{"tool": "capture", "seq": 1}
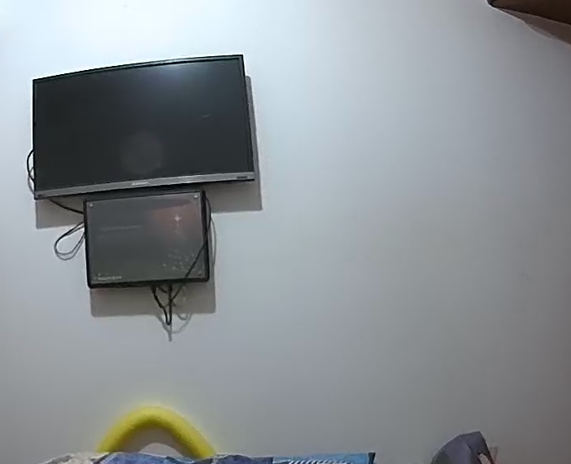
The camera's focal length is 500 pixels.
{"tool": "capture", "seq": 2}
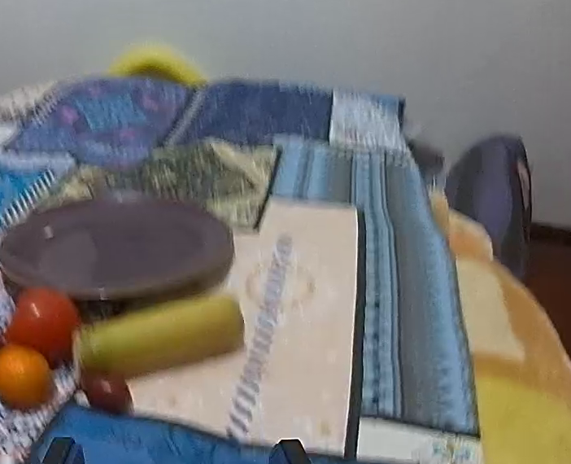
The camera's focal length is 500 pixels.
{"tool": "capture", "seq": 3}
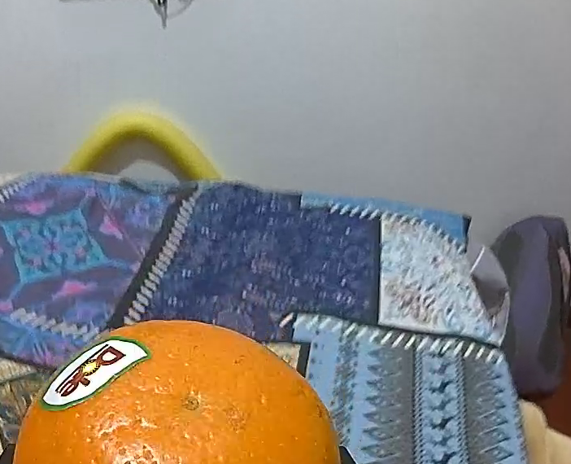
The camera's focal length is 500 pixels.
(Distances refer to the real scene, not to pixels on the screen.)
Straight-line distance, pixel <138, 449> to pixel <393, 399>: 1.0 ft.
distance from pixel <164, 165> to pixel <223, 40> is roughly 1.1 ft
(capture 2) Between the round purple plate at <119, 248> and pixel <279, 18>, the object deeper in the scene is pixel <279, 18>.
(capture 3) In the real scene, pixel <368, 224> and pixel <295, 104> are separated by 2.5 ft, point to point.
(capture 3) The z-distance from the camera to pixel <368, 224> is 1.6 ft.
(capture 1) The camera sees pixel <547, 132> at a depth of 6.0 ft.
